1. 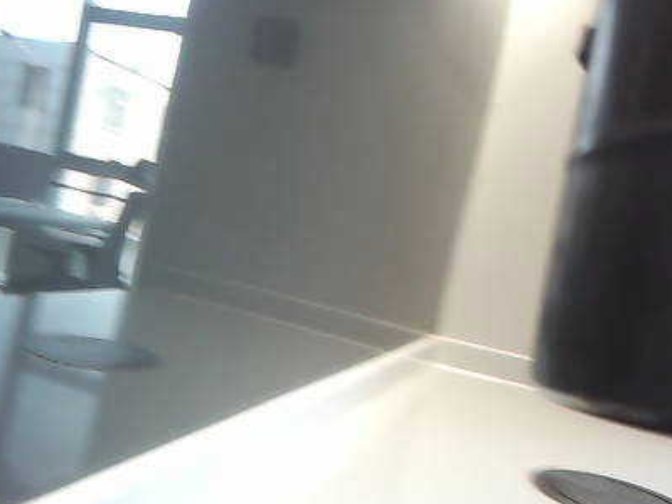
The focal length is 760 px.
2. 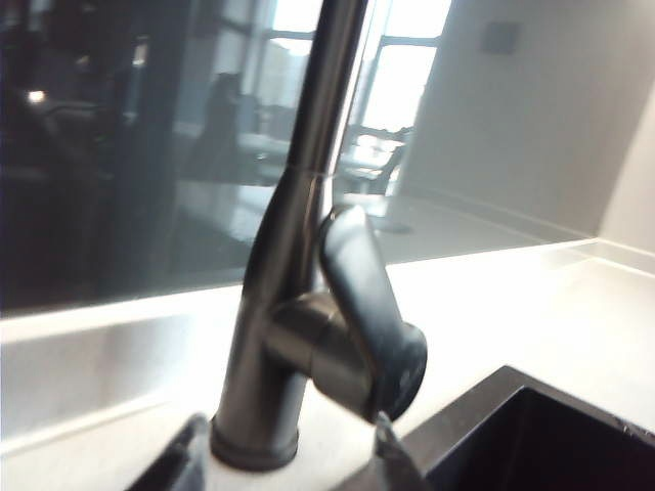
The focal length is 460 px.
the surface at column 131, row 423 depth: 23.5 centimeters
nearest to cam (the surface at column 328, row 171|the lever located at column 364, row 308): the lever located at column 364, row 308
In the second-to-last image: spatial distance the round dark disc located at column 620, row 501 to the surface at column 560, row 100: 71.2 centimeters
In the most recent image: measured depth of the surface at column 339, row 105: 19.9 centimeters
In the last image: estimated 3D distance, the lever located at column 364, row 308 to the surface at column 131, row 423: 15.7 centimeters
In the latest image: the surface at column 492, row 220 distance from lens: 64.4 centimeters
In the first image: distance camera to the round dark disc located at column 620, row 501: 75.3 centimeters
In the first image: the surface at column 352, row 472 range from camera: 68.5 centimeters
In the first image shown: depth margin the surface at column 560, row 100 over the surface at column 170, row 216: 80.2 centimeters
